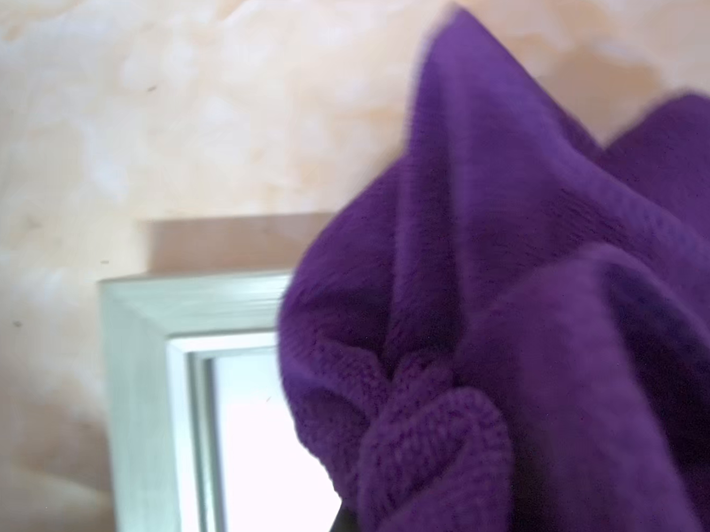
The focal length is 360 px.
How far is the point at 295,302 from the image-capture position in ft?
0.333

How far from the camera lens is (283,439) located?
5.13 inches

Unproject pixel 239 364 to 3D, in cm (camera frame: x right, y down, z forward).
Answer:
(-3.8, 3.1, 13.1)

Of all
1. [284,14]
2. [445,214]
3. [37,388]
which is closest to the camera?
[445,214]

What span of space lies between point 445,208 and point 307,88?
0.207ft

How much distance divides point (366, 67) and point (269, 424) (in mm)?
118

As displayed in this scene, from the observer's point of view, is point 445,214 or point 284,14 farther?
point 284,14

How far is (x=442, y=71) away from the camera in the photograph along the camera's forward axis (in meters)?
0.100

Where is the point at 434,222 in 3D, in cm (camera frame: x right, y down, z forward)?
(2.3, -1.2, 9.9)

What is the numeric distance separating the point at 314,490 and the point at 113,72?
0.150 m

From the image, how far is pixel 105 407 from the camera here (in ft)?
0.457

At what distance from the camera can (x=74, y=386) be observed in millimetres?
141

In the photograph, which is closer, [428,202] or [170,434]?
[428,202]

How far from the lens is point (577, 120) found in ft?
0.354

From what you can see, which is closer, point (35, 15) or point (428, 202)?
point (428, 202)

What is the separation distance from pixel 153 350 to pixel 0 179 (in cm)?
7.6

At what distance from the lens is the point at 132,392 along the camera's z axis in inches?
5.35

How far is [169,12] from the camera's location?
127 mm

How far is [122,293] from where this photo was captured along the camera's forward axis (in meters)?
0.134

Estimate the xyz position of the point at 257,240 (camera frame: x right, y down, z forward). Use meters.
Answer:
(-0.032, -0.008, 0.129)

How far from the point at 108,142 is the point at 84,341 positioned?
64 millimetres

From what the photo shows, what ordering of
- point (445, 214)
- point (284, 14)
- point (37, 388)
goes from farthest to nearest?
1. point (37, 388)
2. point (284, 14)
3. point (445, 214)

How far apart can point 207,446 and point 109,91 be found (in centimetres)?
11.7
